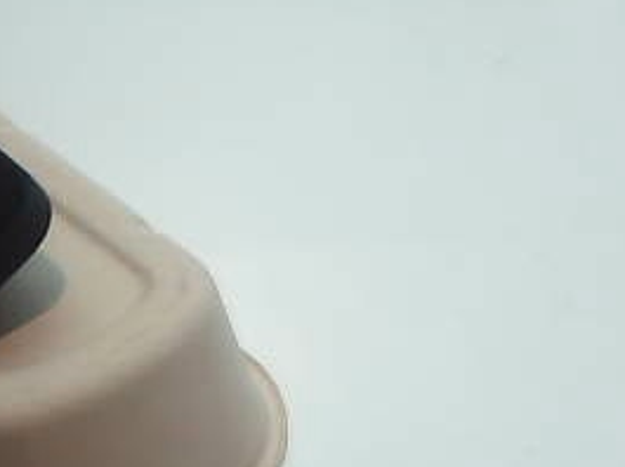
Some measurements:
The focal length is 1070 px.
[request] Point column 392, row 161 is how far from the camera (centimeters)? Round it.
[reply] 40 centimeters.
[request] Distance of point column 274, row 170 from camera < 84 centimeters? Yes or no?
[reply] Yes.
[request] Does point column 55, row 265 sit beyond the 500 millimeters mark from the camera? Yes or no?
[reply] No.
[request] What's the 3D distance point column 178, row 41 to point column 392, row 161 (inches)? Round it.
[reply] 5 inches.
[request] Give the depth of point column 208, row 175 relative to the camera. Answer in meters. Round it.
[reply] 0.39 meters.
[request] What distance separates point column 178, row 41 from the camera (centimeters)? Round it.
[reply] 48 centimeters.
